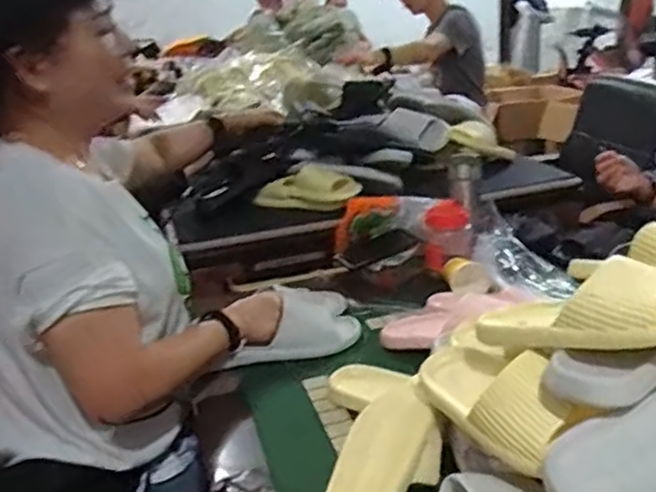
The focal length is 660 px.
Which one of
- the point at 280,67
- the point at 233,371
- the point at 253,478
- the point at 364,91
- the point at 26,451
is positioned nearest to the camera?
the point at 253,478

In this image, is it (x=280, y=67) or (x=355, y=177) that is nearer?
(x=355, y=177)

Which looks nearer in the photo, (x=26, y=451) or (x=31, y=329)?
(x=31, y=329)

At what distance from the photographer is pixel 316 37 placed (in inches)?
94.59

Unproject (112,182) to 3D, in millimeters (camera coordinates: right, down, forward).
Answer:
(-301, -89, 945)

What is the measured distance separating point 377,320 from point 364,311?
0.033m

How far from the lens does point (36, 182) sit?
91.3 centimetres

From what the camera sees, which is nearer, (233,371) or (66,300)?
(66,300)

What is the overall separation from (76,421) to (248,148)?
0.701 metres

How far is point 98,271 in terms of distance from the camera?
0.807m

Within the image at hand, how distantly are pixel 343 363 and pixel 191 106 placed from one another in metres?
1.621

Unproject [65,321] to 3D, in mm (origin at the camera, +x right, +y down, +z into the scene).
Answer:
(-303, 87, 785)

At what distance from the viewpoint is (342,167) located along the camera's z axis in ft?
4.462

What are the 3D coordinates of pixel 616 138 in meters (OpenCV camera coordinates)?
(0.885, -0.332, 1.975)

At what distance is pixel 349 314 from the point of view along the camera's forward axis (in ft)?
3.676

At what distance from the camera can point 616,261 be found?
601 mm

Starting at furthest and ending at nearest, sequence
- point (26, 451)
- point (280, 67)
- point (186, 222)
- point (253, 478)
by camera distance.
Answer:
point (280, 67), point (186, 222), point (26, 451), point (253, 478)

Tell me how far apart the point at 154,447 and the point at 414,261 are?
570 mm

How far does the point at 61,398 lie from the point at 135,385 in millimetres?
101

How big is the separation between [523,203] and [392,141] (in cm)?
30.5

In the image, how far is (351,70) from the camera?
1.908m

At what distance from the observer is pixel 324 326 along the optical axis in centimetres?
103.1

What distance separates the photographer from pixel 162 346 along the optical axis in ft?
2.814
